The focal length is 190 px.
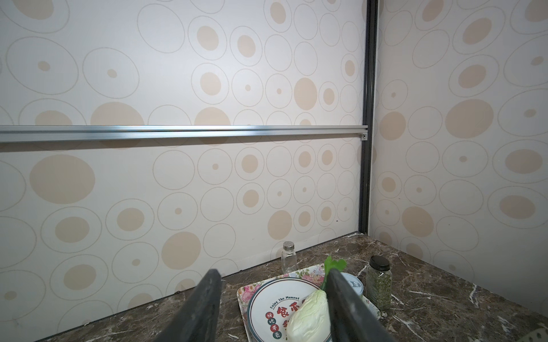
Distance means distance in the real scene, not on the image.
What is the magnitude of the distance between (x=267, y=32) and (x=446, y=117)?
62.6cm

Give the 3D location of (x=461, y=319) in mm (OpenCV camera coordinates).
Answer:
(421, 310, 424)

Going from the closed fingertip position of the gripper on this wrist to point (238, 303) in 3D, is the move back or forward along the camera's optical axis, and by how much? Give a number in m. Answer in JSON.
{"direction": "forward", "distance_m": 0.374}

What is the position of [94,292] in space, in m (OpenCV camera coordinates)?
(-0.440, 0.282, 0.472)

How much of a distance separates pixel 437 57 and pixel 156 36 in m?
0.84

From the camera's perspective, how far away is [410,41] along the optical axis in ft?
2.25

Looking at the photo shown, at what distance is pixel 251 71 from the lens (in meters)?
0.60

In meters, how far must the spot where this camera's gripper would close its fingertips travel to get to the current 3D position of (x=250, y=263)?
0.62

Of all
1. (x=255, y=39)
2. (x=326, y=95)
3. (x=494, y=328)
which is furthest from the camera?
(x=326, y=95)

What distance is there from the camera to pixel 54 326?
440 mm

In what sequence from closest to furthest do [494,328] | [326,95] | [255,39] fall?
[494,328] → [255,39] → [326,95]

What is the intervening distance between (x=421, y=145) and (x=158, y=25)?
0.88m

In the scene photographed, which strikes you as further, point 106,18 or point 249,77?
point 249,77

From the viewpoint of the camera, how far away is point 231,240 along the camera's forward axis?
2.071ft

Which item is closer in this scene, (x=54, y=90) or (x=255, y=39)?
(x=54, y=90)

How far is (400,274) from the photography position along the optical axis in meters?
0.57

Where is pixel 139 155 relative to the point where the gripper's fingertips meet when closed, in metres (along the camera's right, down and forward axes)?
(-0.340, -0.087, 0.395)

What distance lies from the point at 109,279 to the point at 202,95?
0.51 metres

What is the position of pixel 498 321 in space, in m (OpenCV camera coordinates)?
(0.495, 0.310, 0.417)

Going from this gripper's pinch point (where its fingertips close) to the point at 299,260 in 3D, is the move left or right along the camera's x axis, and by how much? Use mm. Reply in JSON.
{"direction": "right", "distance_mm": 96}

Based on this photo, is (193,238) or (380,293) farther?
(193,238)

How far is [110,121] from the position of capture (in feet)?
1.50

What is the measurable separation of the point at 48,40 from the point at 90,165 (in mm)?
251

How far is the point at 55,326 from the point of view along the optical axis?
1.448 ft

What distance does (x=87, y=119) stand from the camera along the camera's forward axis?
43.7cm

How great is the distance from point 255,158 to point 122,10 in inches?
18.49

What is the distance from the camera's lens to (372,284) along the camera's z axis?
1.525 feet
